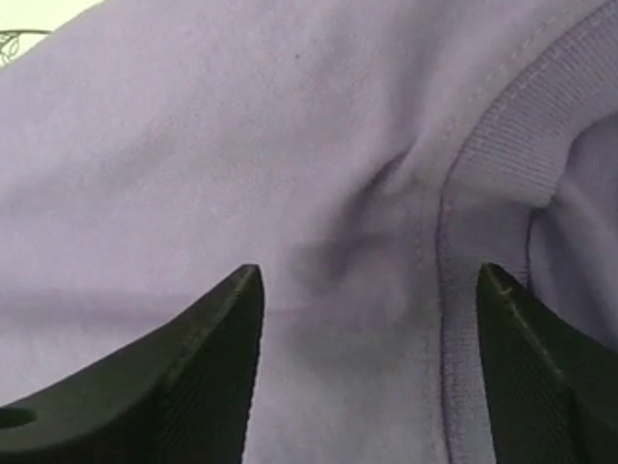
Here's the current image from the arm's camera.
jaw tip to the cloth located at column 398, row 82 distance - 40mm
